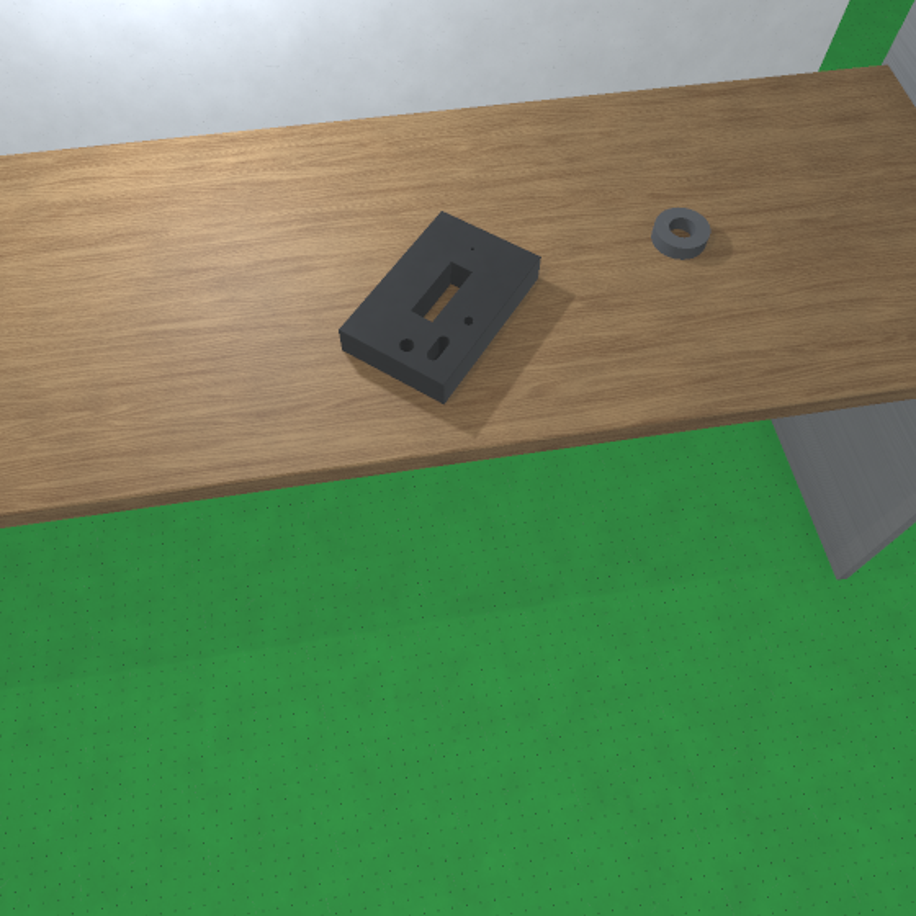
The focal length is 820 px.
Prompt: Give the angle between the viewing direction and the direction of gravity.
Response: 29°.

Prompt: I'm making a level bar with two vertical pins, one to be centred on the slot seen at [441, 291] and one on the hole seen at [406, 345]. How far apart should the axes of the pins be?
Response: 8.2 cm.

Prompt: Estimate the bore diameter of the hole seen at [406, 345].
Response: 1.7 cm.

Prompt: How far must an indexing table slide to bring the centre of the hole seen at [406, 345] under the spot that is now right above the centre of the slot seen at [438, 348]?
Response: 3.3 cm.

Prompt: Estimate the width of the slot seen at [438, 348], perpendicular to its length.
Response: 1.4 cm.

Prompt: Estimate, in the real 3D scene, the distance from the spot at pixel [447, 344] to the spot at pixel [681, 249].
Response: 30.9 cm.

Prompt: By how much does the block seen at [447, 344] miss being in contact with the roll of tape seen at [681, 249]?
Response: 15.1 cm.

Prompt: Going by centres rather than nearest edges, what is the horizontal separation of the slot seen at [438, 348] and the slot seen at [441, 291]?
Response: 7.7 cm.

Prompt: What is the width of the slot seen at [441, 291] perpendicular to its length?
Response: 2.8 cm.

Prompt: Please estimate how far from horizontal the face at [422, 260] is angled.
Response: 0°.

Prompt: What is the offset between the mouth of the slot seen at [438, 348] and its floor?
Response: 2.7 cm.

